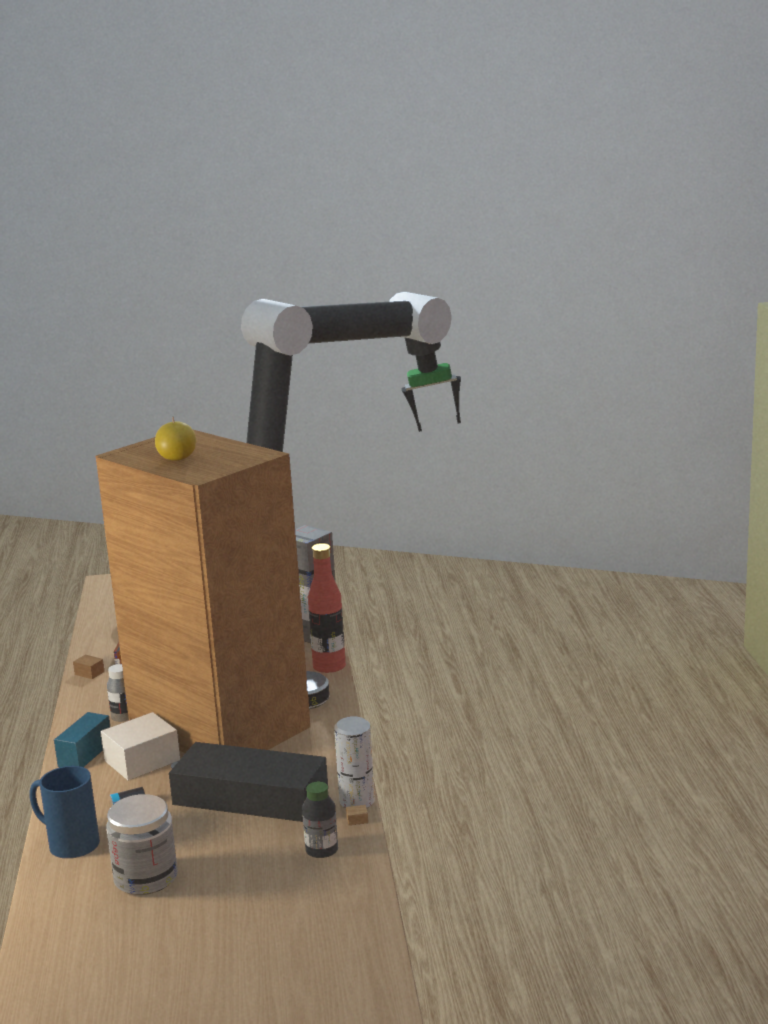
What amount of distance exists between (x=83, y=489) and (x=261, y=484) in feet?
12.668

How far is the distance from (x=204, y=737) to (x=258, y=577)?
274mm

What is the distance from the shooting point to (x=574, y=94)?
462.1 cm

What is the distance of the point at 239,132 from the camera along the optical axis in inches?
200.08

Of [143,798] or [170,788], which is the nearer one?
[143,798]

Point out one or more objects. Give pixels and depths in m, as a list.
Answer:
- block (357, 815): 2.063 m
- bottle (117, 694): 2.386 m

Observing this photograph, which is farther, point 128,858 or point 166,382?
point 166,382

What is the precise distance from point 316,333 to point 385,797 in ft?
5.023

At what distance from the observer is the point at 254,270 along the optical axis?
206.62 inches

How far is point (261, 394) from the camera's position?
269.9 centimetres

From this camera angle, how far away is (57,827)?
2008 mm

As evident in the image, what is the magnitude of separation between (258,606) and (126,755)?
0.311m

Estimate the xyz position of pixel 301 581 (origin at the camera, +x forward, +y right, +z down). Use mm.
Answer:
(2621, -153, 129)

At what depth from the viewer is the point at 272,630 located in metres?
2.240

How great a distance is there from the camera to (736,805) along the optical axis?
11.990 ft

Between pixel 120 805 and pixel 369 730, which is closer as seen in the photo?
pixel 120 805

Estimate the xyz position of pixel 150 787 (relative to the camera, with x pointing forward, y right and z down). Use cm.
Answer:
(219.7, -36.3, 42.8)

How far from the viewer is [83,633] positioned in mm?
2752
